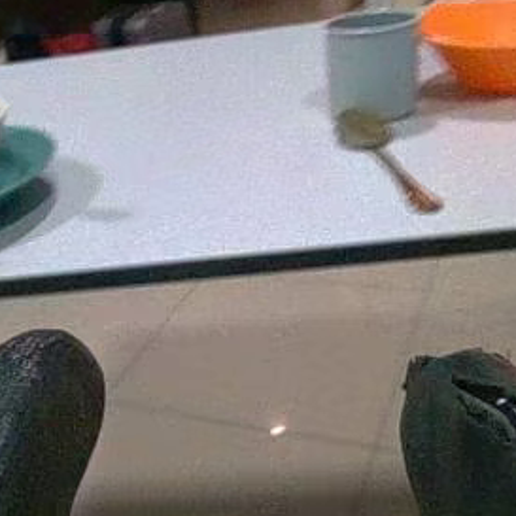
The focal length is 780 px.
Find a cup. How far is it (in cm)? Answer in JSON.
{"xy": [371, 42], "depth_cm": 60.8}
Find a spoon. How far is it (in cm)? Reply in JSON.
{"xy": [361, 131], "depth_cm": 60.1}
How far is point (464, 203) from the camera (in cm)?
48.1
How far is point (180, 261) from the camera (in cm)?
47.3
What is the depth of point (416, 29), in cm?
61.2
